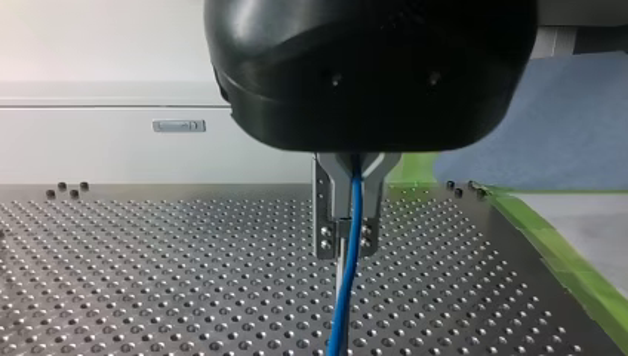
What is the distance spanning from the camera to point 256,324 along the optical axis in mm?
336

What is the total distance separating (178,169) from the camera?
107.8 cm

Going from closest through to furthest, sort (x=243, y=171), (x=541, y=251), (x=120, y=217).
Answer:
1. (x=541, y=251)
2. (x=120, y=217)
3. (x=243, y=171)

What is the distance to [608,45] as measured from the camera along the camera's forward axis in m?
1.072

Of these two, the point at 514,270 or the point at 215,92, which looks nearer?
the point at 514,270

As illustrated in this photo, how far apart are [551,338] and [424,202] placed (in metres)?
0.262

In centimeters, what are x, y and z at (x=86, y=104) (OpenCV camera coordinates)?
(-52.8, -19.9, 102.7)

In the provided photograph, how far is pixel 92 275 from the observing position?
0.398m

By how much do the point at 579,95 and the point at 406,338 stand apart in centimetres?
81.0

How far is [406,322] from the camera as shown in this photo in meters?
0.342

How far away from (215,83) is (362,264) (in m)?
0.920

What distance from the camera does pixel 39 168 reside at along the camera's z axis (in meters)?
1.064

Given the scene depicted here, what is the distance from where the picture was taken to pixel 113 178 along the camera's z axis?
108.0 centimetres

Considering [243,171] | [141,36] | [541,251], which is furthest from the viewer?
[141,36]

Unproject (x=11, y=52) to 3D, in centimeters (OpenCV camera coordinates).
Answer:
(-82.7, -37.4, 120.6)

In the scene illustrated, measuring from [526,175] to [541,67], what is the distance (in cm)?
41.8

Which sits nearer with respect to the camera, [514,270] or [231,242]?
[514,270]

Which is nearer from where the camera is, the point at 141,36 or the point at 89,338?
the point at 89,338

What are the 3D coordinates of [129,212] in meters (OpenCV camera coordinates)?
(-0.221, 0.024, 0.526)

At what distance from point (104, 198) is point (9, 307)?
0.758ft

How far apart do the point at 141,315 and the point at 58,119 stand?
0.857m

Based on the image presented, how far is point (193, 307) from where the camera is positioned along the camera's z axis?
1.161 ft

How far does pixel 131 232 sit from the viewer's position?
1.570 ft
